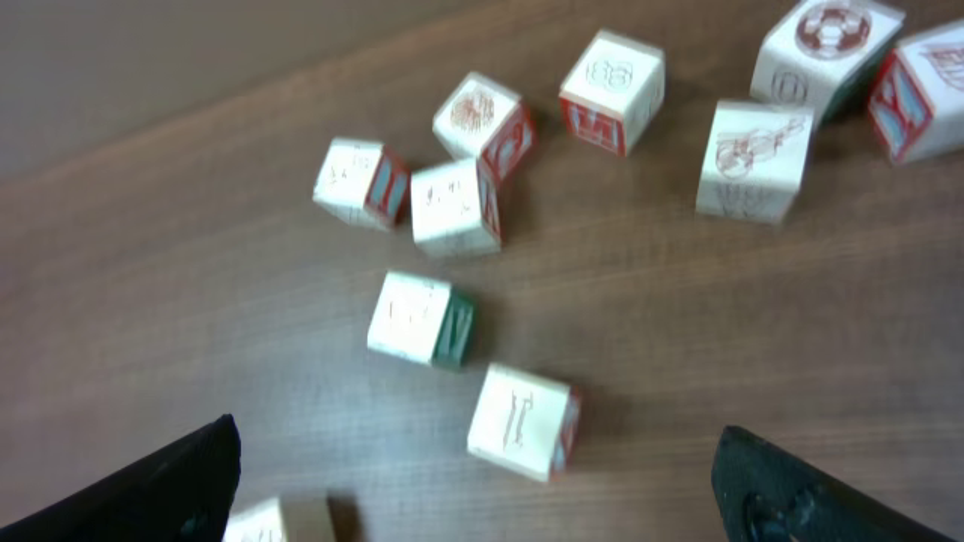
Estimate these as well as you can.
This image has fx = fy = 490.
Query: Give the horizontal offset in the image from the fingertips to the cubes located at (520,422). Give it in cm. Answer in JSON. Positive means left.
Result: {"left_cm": -1.4}
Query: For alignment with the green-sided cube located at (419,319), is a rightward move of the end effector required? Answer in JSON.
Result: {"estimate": false}
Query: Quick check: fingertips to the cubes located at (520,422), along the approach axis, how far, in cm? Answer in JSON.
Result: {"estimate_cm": 5.8}
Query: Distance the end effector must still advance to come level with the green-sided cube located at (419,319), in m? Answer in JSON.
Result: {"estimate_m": 0.093}
